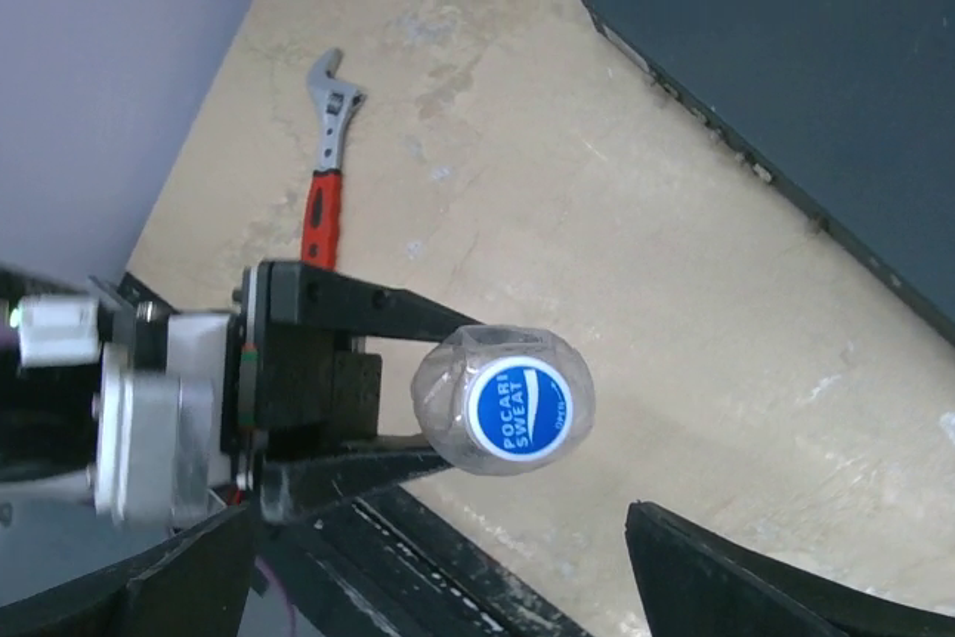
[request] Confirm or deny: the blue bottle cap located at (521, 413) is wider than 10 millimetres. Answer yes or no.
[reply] Yes
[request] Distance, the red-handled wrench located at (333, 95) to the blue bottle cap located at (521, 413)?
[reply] Approx. 530 millimetres
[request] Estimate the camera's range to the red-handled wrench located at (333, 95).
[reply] Approx. 616 millimetres
